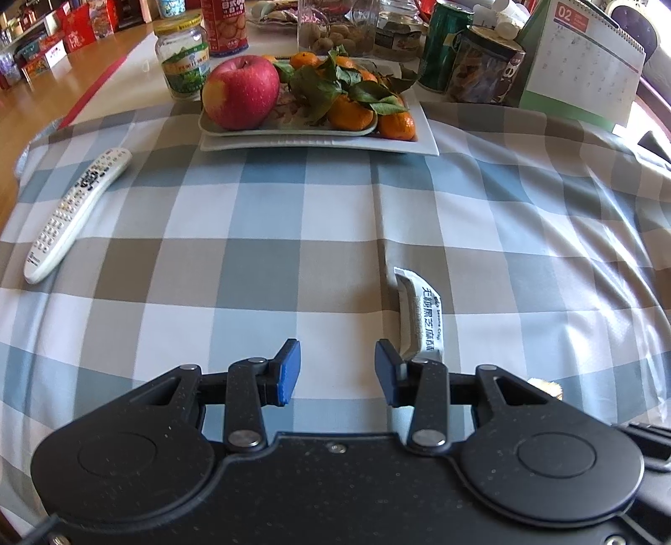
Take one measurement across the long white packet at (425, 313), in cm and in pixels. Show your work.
Physical size: about 3.0 cm
Edge pixels: (400, 315), (441, 312)
Apparent size = sqrt((441 - 400)^2 + (315 - 312)^2) = 41 px
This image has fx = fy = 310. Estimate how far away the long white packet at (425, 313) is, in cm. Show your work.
Depth = focal length * physical size / apparent size = 310 * 3.0 / 41 = 22.7 cm
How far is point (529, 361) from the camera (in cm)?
22.1
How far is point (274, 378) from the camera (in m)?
0.10
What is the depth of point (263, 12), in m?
0.46
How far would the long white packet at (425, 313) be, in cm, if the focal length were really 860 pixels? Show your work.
Depth = focal length * physical size / apparent size = 860 * 3.0 / 41 = 62.9 cm
